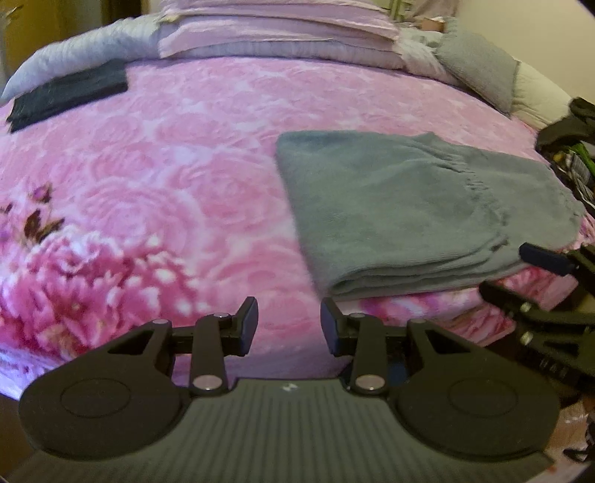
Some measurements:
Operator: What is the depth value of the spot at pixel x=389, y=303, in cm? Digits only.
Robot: 22.7
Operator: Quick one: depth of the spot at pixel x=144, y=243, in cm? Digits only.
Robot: 22.8
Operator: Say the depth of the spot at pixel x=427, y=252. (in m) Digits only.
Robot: 0.231
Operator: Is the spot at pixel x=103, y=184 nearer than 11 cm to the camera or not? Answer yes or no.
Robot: no
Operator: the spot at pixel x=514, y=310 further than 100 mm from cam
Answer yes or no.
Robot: yes
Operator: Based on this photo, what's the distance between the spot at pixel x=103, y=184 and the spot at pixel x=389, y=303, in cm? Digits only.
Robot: 33.5
